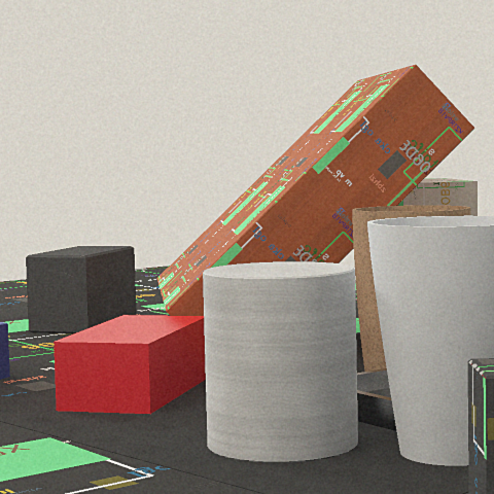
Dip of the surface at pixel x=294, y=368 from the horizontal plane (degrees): 90°
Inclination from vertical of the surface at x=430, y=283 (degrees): 6°
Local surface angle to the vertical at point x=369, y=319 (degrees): 5°
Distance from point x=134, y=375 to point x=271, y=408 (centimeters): 10.4 centimetres
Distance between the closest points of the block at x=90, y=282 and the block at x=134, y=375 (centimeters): 14.3 centimetres
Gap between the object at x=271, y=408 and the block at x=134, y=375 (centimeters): 5.1 centimetres
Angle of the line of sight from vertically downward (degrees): 85°
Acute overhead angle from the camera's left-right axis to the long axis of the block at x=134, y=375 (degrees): 75°
